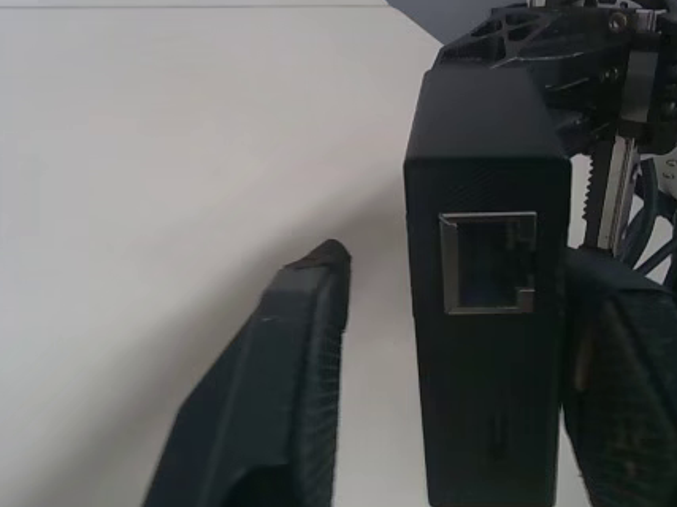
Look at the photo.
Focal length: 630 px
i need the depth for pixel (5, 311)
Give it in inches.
7.6 in.
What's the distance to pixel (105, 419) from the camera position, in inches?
Around 7.3 in.
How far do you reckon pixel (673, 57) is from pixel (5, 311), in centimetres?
Roughly 19.7 cm.
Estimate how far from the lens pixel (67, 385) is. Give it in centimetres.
The camera is 18.8 cm from pixel (67, 385).
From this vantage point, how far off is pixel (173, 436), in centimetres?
Depth: 6.9 cm.
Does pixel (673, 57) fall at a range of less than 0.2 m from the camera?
yes
